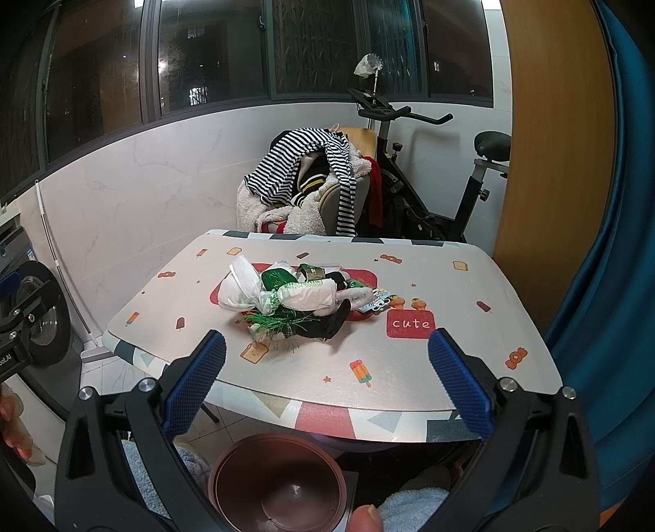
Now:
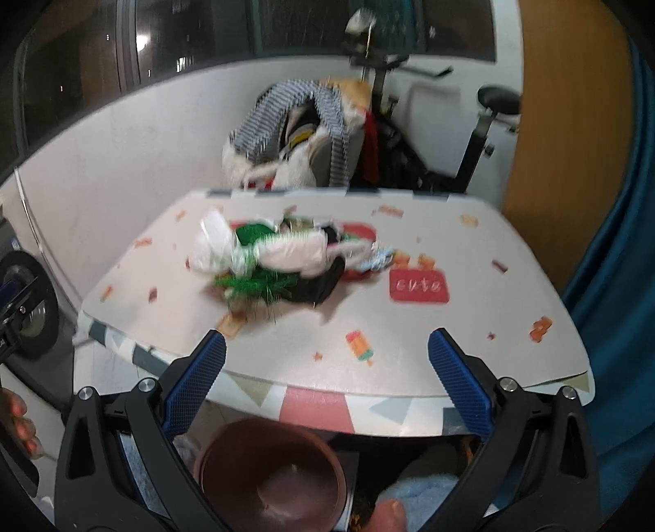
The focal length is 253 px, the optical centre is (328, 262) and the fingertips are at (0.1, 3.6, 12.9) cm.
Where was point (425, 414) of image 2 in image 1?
[412, 425]
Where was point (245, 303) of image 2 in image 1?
[268, 336]
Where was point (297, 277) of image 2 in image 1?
[311, 316]
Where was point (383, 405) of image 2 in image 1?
[379, 417]
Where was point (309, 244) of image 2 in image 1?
[322, 290]
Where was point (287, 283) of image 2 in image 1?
[303, 320]
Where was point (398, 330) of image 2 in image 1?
[392, 360]
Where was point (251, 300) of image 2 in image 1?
[273, 333]
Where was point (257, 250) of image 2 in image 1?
[281, 294]
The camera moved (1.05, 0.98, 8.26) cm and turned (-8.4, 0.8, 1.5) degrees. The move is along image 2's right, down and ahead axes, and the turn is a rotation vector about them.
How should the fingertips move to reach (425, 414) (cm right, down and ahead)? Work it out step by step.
Match in image 1: (412, 425)
Lens distortion: too large to triangulate
Estimated depth ≈ 22.4 cm
Right of the camera ≈ 10.6 cm
Down from the camera ≈ 16.6 cm
From the fingertips = (right, down, depth) − fingertips = (10.6, 16.6, 22.4) − (0.1, 3.6, 12.9) = (10.5, 13.0, 9.5) cm
Between the fingers? no
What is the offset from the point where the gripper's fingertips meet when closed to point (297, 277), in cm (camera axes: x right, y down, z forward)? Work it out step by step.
Match in image 1: (311, 316)
Lens distortion: small
Corrected for the turn = (311, 316) rotated by (8.4, -0.8, -1.5) degrees = (309, 279)
Parallax in x = 309 − 297 = 12 px
Pixels from centre = 309 − 328 = -19 px
Depth = (focal length × move right − pixels from centre × move ahead) ÷ parallax = (253 × 1.05 − (-19) × 8.26) ÷ 12 = (265.65 − (-156.94)) ÷ 12 = 422.59 ÷ 12 = 35.2 cm
Right of the camera = (x − centre x) × depth ÷ focal length = (297 − 328) × 35.2 ÷ 253 = -4.3 cm
Down from the camera = (y − centre y) × depth ÷ focal length = (277 − 262) × 35.2 ÷ 253 = 2.1 cm
From the fingertips = (right, down, depth) − fingertips = (-4.3, 2.1, 35.2) − (0.1, 3.6, 12.9) = (-4.4, -1.5, 22.3) cm
Between the fingers? no
